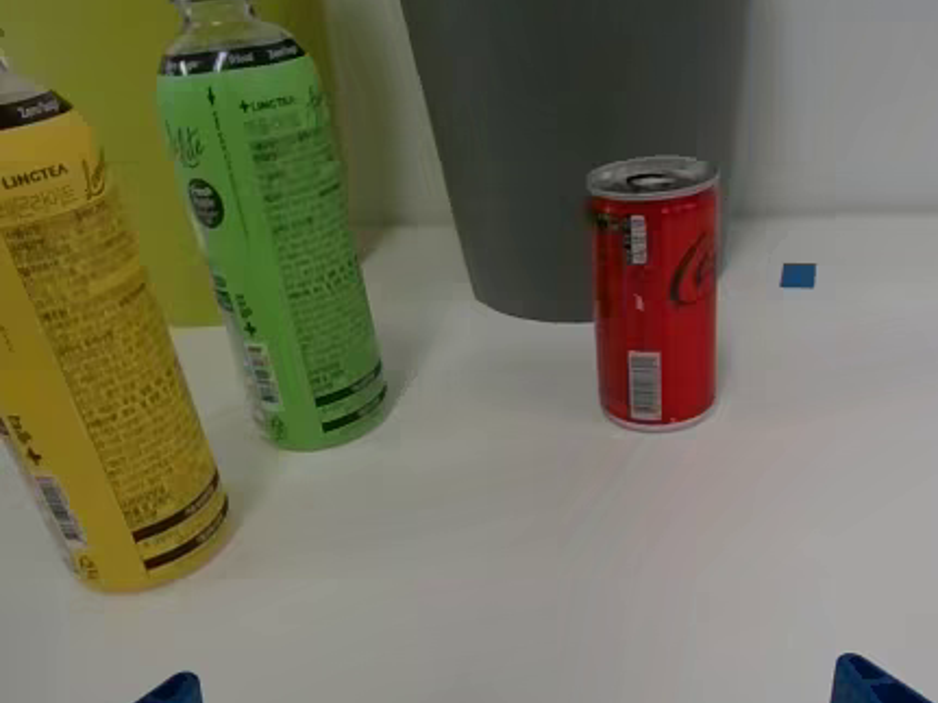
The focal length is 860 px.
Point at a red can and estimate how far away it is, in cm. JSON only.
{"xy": [656, 297], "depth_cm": 33.2}
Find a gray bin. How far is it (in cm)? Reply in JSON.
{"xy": [577, 48], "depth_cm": 38.8}
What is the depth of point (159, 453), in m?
0.29
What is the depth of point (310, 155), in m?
0.33
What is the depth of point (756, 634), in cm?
26.6
